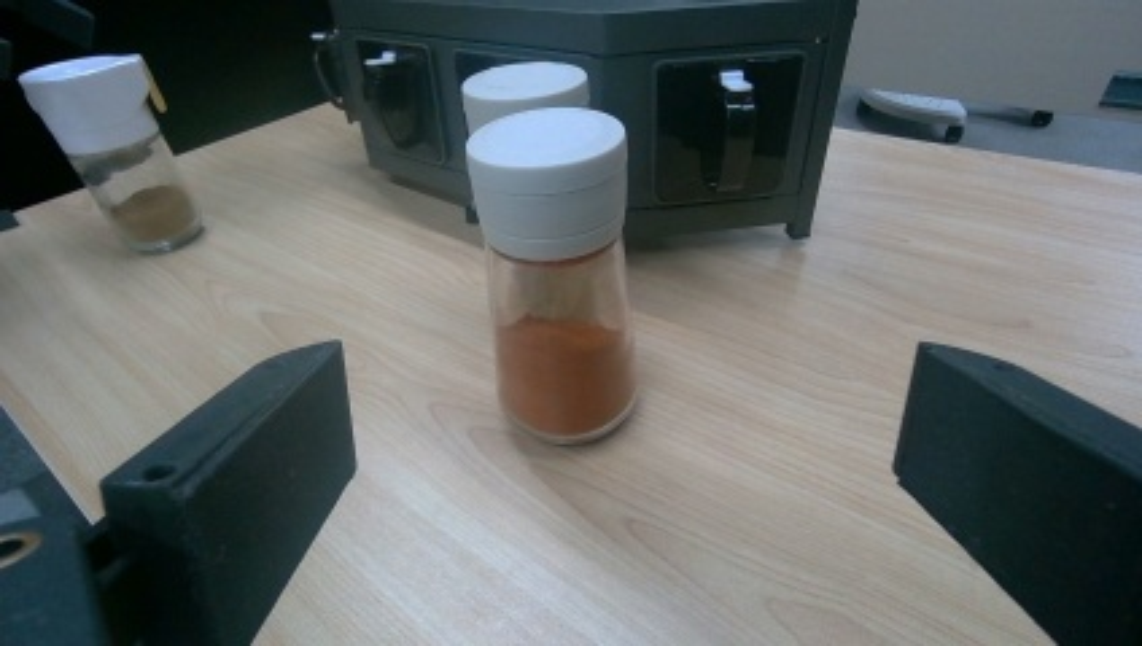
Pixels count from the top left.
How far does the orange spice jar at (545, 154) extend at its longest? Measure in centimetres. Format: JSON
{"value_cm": 15.2}

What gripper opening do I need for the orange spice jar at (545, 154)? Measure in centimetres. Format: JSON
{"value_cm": 5.7}

